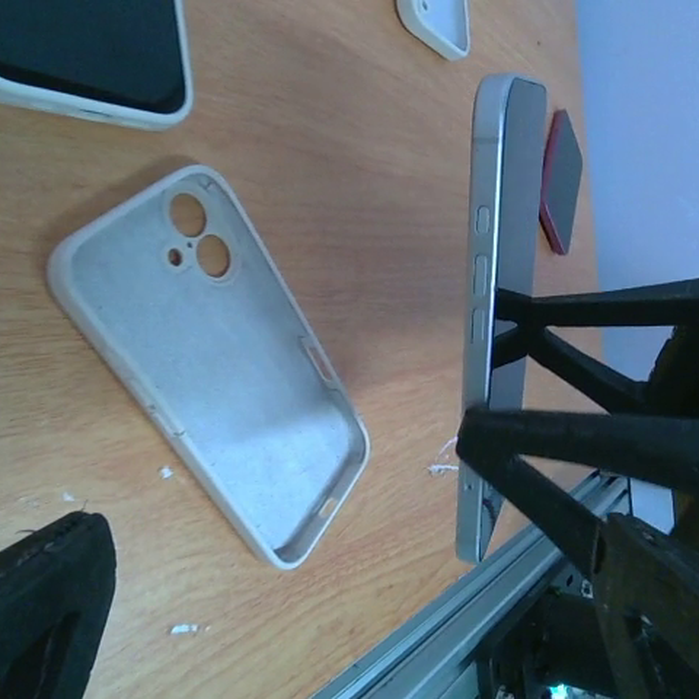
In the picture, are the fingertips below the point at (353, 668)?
No.
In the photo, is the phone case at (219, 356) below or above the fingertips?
The phone case at (219, 356) appears above the fingertips in the photo.
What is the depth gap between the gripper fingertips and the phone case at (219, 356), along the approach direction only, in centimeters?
Roughly 12 cm.
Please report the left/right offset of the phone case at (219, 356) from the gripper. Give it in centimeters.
5 cm left, more or less.
